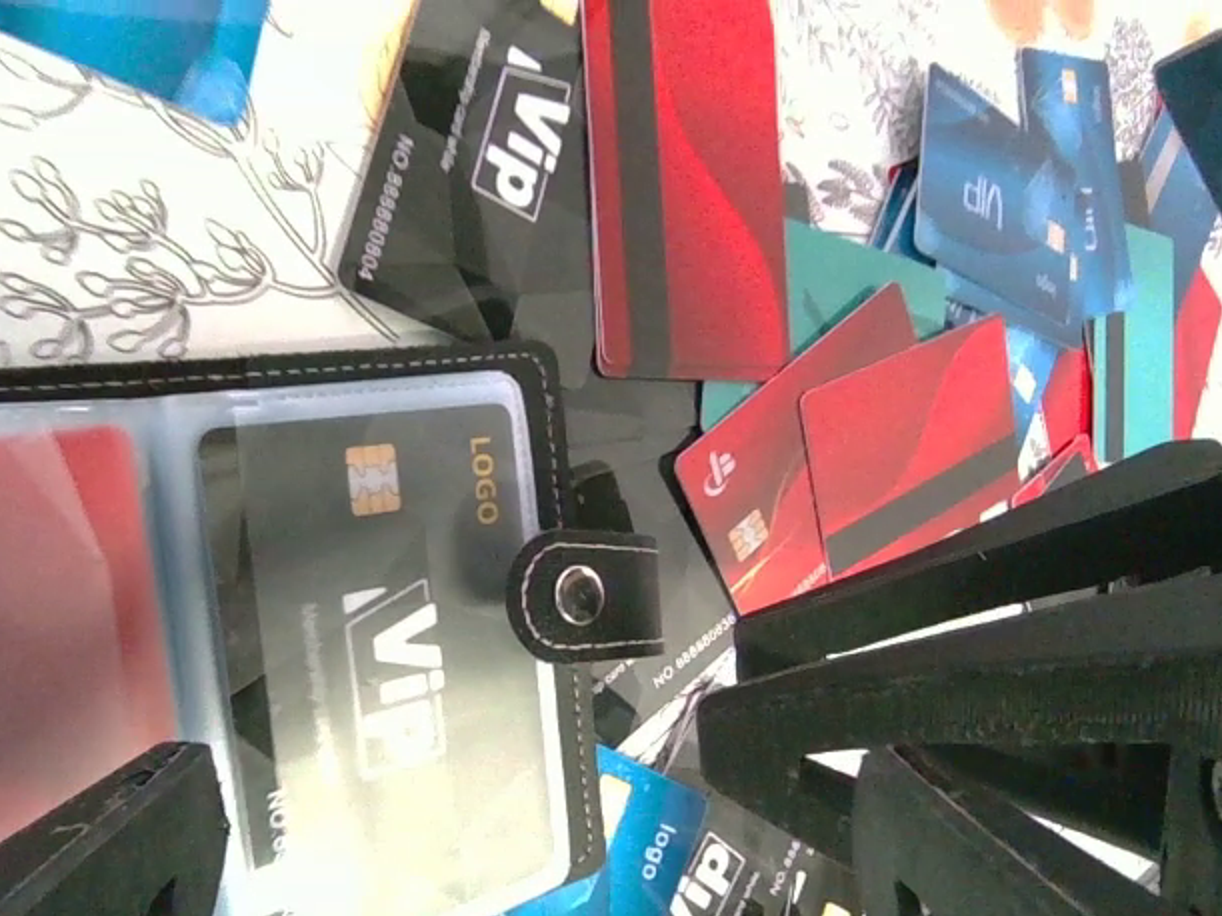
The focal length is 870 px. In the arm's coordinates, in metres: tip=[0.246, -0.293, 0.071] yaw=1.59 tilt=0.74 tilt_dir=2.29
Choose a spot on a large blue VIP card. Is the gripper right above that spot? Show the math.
Large blue VIP card: pixel (1067, 81)
Where the gripper would land: (357, 699)
Offset right in the image ≈ 0.251 m
Offset up in the image ≈ 0.165 m
Image right, in the arm's axes = (cos(yaw), sin(yaw)) = (cos(1.59), sin(1.59)) = (-0.019, 1.000)
Image up, in the arm's axes = (-sin(yaw), cos(yaw)) = (-1.000, -0.019)
Move = offset right * image right + offset up * image up = 0.251 * (-0.019, 1.000) + 0.165 * (-1.000, -0.019) = (-0.170, 0.248) m
Goal = tip + move = (0.246, -0.293) + (-0.170, 0.248) = (0.076, -0.045) m
Distance to move = sqrt((-0.170)^2 + 0.248^2) = 0.301 m
Lined up (within 0.02 m)? 0.301 >= 0.02, so no
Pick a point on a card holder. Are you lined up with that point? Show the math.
Card holder: pixel (31, 571)
Where the gripper would land: (357, 699)
Offset right in the image ≈ -0.046 m
Offset up in the image ≈ 0.023 m
Image right, in the arm's axes = (cos(yaw), sin(yaw)) = (cos(1.59), sin(1.59)) = (-0.019, 1.000)
Image up, in the arm's axes = (-sin(yaw), cos(yaw)) = (-1.000, -0.019)
Move = offset right * image right + offset up * image up = -0.046 * (-0.019, 1.000) + 0.023 * (-1.000, -0.019) = (-0.022, -0.046) m
Goal = tip + move = (0.246, -0.293) + (-0.022, -0.046) = (0.224, -0.339) m
Distance to move = sqrt((-0.022)^2 + (-0.046)^2) = 0.051 m
Lined up (within 0.02 m)? 0.051 >= 0.02, so no
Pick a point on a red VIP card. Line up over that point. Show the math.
Red VIP card: pixel (689, 199)
Where the gripper would land: (357, 699)
Offset right in the image ≈ 0.078 m
Offset up in the image ≈ 0.095 m
Image right, in the arm's axes = (cos(yaw), sin(yaw)) = (cos(1.59), sin(1.59)) = (-0.019, 1.000)
Image up, in the arm's axes = (-sin(yaw), cos(yaw)) = (-1.000, -0.019)
Move = offset right * image right + offset up * image up = 0.078 * (-0.019, 1.000) + 0.095 * (-1.000, -0.019) = (-0.096, 0.076) m
Goal = tip + move = (0.246, -0.293) + (-0.096, 0.076) = (0.150, -0.217) m
Distance to move = sqrt((-0.096)^2 + 0.076^2) = 0.122 m
Already lined up (within 0.02 m)? 0.122 >= 0.02, so no
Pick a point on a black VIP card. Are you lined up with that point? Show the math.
Black VIP card: pixel (477, 159)
Where the gripper would land: (357, 699)
Offset right in the image ≈ 0.028 m
Offset up in the image ≈ 0.093 m
Image right, in the arm's axes = (cos(yaw), sin(yaw)) = (cos(1.59), sin(1.59)) = (-0.019, 1.000)
Image up, in the arm's axes = (-sin(yaw), cos(yaw)) = (-1.000, -0.019)
Move = offset right * image right + offset up * image up = 0.028 * (-0.019, 1.000) + 0.093 * (-1.000, -0.019) = (-0.094, 0.026) m
Goal = tip + move = (0.246, -0.293) + (-0.094, 0.026) = (0.152, -0.267) m
Distance to move = sqrt((-0.094)^2 + 0.026^2) = 0.098 m
Lined up (within 0.02 m)? 0.098 >= 0.02, so no
